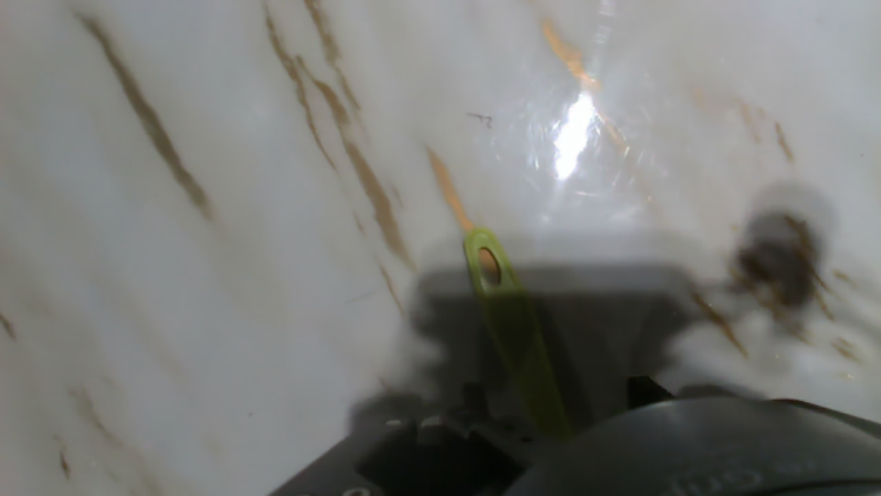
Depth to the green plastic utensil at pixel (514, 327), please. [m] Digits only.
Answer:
0.219
